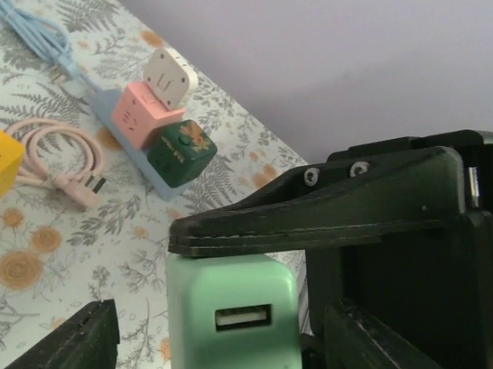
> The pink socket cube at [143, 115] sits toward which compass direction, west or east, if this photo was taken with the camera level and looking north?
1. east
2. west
2
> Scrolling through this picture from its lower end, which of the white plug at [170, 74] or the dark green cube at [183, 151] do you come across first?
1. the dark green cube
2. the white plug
1
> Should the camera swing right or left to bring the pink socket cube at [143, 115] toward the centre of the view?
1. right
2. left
2
